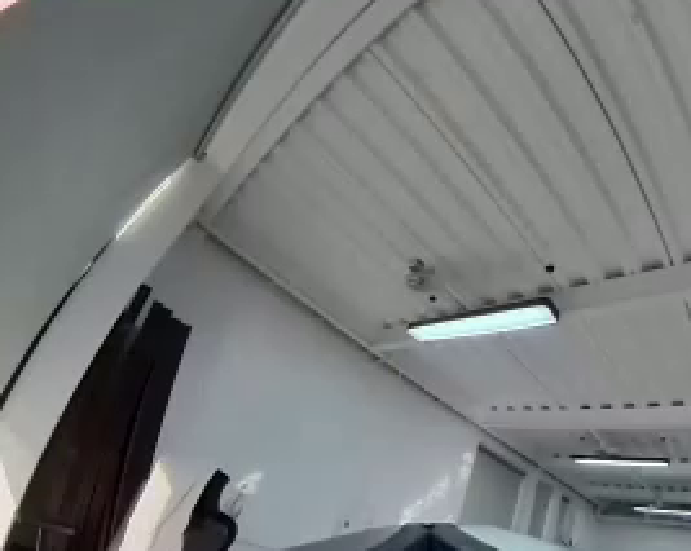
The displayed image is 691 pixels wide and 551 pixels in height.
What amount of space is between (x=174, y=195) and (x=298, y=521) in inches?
113.10

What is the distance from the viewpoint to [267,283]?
3706mm

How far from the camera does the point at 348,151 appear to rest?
7.789 feet

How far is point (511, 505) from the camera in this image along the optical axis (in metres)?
5.080

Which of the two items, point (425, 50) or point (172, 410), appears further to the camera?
point (172, 410)

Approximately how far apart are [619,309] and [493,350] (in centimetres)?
153.1

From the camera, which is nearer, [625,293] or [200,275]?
[625,293]

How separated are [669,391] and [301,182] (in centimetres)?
365.8

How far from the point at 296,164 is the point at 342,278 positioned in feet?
3.961

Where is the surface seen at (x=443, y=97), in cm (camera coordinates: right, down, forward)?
(45.4, -89.0, 182.9)

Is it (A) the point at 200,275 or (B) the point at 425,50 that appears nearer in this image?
(B) the point at 425,50

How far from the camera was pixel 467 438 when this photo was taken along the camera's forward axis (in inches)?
182.79

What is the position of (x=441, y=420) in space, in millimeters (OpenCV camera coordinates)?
(1149, 1785, 4471)

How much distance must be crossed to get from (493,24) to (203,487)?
7.393 ft

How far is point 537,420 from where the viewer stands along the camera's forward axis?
13.193 feet

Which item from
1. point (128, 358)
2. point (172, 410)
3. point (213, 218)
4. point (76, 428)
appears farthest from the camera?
point (213, 218)

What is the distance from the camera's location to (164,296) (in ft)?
10.331

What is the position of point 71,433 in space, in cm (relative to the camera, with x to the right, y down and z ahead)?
(-144.1, 74.8, 176.9)

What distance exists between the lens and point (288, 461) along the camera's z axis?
330.3cm

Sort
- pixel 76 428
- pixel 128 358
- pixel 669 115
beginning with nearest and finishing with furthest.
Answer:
pixel 669 115
pixel 76 428
pixel 128 358

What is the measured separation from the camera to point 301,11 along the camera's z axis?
1.434 metres

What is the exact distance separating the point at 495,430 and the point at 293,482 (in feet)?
9.713

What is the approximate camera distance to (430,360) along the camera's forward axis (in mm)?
4152
